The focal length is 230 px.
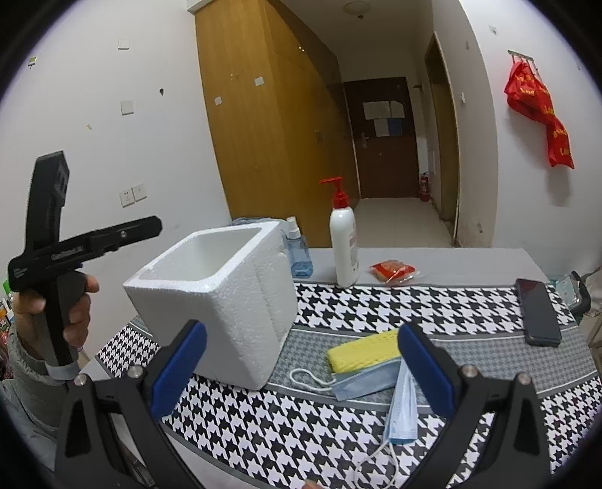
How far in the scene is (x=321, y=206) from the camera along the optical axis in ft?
6.545

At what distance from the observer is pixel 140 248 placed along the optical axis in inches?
41.51

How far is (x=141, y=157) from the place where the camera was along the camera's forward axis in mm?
993

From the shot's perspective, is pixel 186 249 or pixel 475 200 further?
pixel 475 200

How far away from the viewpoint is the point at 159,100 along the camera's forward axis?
3.274 ft

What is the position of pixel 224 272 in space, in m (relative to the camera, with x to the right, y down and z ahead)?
(-0.074, 0.016, 0.211)

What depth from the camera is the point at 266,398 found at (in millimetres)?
246

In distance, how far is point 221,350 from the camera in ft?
0.733

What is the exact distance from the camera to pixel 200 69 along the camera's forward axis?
1.216 meters

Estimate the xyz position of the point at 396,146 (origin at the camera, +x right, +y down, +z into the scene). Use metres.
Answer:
(1.516, -1.765, 3.186)

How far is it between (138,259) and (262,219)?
0.897 metres

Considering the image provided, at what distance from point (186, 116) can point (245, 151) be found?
0.518m

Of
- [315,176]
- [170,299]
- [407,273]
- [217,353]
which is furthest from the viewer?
[315,176]

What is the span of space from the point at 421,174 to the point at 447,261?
347.6cm

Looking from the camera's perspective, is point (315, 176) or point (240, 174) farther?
point (315, 176)

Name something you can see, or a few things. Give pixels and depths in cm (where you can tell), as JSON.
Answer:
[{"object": "red snack packet", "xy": [393, 271], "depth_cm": 40.5}, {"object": "white pump bottle", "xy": [344, 244], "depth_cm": 39.0}, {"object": "black phone", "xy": [538, 312]}, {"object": "small blue spray bottle", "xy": [299, 255], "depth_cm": 47.7}, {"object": "yellow sponge", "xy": [363, 353], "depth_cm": 24.3}]

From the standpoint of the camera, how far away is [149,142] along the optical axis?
1016 millimetres

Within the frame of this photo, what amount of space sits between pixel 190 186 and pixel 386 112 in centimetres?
319.5
